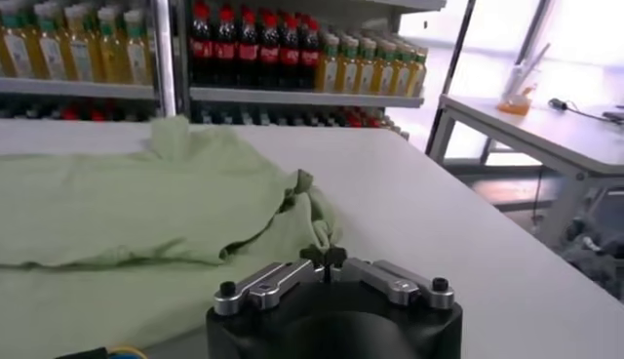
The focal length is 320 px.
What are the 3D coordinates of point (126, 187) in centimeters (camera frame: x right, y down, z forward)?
(-21.9, 0.8, 36.7)

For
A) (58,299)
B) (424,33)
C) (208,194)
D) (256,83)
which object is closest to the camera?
(58,299)

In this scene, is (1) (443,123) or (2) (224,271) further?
(1) (443,123)

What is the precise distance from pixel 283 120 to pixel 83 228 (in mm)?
1057

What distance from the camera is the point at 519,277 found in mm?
328

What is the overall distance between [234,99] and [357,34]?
568mm

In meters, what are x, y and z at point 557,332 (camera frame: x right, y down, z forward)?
(0.209, 0.131, 0.274)

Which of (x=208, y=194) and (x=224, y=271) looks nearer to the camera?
(x=224, y=271)

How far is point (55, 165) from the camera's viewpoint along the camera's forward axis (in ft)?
1.264

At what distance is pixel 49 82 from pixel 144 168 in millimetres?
795

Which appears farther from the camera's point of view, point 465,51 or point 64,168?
point 465,51

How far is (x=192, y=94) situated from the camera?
1.027m

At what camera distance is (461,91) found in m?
2.049

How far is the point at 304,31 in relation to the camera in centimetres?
107.2

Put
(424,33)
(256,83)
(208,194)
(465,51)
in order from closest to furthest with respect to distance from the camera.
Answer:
(208,194) < (256,83) < (424,33) < (465,51)

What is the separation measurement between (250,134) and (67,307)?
1.263ft

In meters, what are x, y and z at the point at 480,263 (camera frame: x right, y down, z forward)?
(0.177, 0.089, 0.340)

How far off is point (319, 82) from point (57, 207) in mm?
967

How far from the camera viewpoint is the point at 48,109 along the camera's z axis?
1.113 m

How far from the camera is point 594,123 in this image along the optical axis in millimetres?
1022

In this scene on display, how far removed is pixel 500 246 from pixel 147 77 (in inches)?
41.24

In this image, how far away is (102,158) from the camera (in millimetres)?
410

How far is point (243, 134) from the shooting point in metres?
0.568
